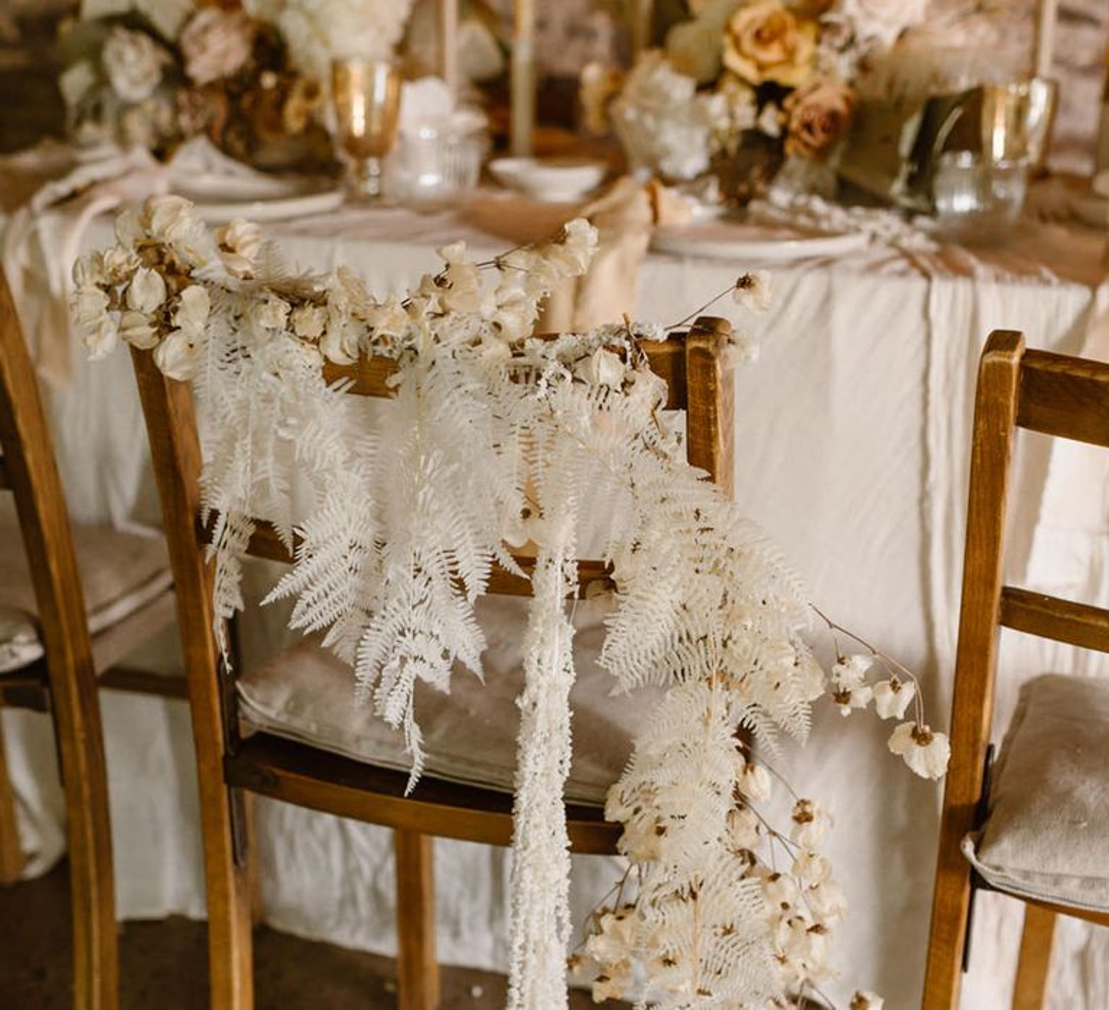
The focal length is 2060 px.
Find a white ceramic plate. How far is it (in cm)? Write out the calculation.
Location: (753, 241)
Opposite edges: (651, 238), (865, 244)
Apparent size = √((865 - 651)² + (244 - 238)²) = 214 px
True size ≈ 21.9 cm
Distance = focal length · true size / apparent size = 2060 · 21.9 / 214 = 210.8 cm
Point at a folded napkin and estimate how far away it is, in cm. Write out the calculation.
Location: (612, 256)
Opposite edges: (569, 329), (656, 183)
Apparent size = √((656 - 569)² + (329 - 183)²) = 170 px
True size ≈ 17.0 cm
Distance = focal length · true size / apparent size = 2060 · 17.0 / 170 = 206.0 cm
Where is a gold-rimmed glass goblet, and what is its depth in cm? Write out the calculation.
Location: (366, 120)
Opposite edges: (364, 59), (366, 201)
Apparent size = √((366 - 364)² + (201 - 59)²) = 142 px
True size ≈ 16.8 cm
Distance = focal length · true size / apparent size = 2060 · 16.8 / 142 = 243.7 cm
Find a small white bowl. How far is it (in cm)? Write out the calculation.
Location: (549, 176)
Opposite edges: (490, 170), (601, 179)
Apparent size = √((601 - 490)² + (179 - 170)²) = 111 px
True size ≈ 13.2 cm
Distance = focal length · true size / apparent size = 2060 · 13.2 / 111 = 245.0 cm
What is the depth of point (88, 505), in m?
2.434
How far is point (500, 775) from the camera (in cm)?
185.2
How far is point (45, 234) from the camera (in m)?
2.291
